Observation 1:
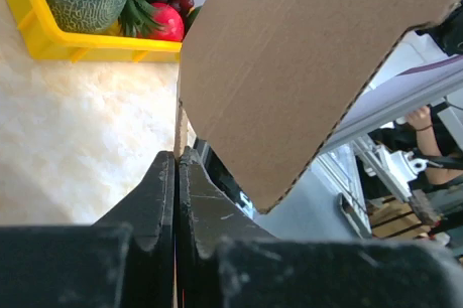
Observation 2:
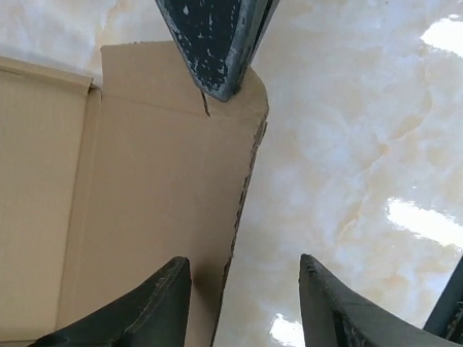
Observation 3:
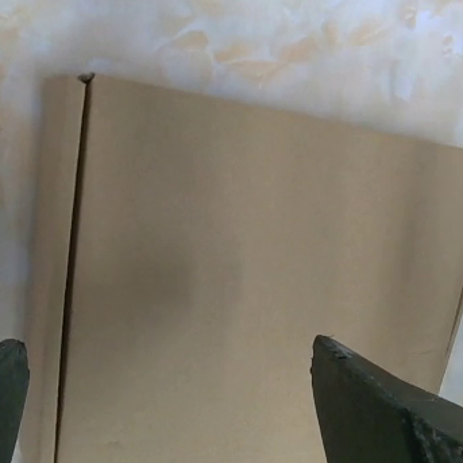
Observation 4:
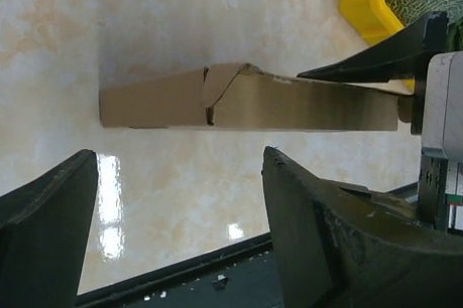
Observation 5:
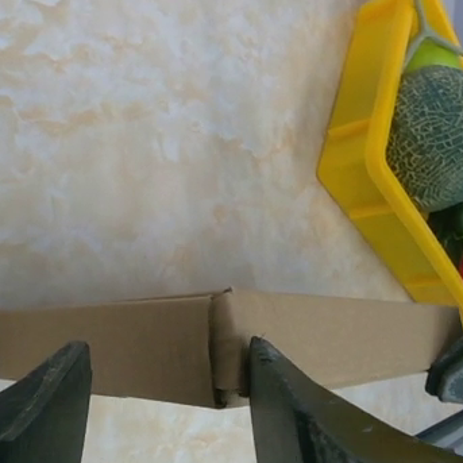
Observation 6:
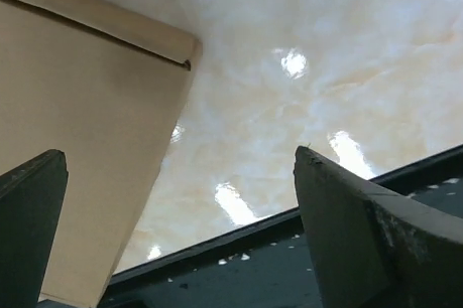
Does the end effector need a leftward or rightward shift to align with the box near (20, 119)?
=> left
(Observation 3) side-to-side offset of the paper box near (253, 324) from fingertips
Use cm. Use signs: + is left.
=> -3.1
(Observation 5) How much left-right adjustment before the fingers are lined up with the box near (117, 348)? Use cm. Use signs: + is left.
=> 1.6
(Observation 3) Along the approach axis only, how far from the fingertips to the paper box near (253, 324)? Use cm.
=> 3.1
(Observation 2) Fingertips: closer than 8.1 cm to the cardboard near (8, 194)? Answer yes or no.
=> no
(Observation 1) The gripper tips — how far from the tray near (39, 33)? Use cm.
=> 33.4
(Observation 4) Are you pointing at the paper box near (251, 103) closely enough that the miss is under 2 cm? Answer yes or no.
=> no
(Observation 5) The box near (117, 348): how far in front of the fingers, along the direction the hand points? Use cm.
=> 1.4
